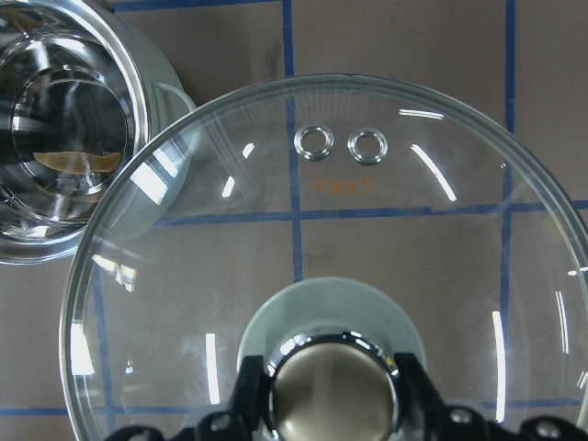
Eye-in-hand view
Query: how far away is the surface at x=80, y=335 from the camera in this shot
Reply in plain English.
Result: It's about 21.1 cm away.
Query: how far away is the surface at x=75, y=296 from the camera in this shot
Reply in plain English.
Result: It's about 21.1 cm away.
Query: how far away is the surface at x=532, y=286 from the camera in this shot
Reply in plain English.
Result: It's about 41.2 cm away.
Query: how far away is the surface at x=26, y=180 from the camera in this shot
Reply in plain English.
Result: It's about 44.0 cm away.
